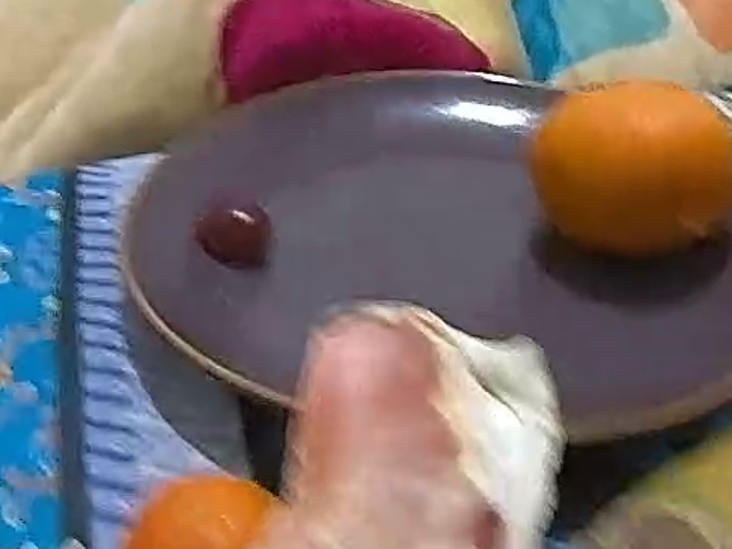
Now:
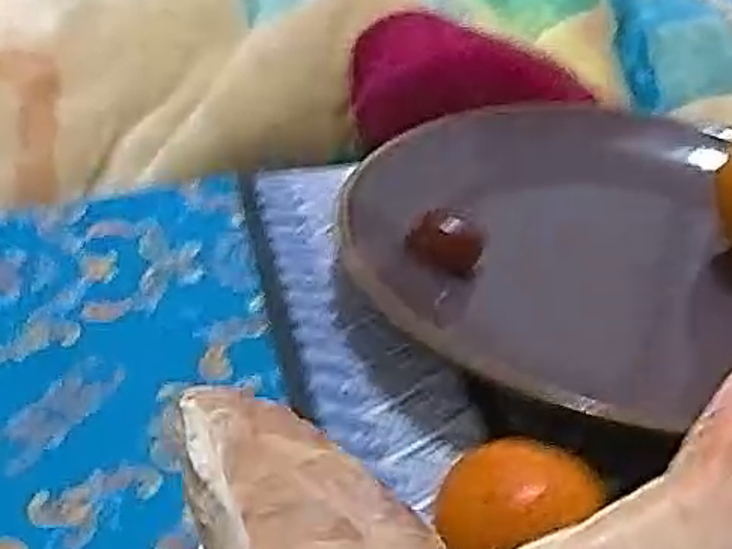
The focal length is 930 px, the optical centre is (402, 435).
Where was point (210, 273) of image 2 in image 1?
[16, 275]
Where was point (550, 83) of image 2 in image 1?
[433, 46]
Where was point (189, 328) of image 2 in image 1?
out of view
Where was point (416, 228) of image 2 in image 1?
[206, 219]
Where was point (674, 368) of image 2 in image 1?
hidden
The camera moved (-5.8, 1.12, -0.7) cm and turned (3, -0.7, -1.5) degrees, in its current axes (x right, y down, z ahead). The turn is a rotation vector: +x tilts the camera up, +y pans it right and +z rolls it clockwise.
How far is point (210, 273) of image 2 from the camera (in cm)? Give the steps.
Same point in image 1: (16, 275)
Lens distortion: too large to triangulate
Depth: about 28.1 cm
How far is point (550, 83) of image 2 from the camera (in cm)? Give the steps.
Same point in image 1: (433, 46)
Lens distortion: too large to triangulate
Depth: about 49.6 cm
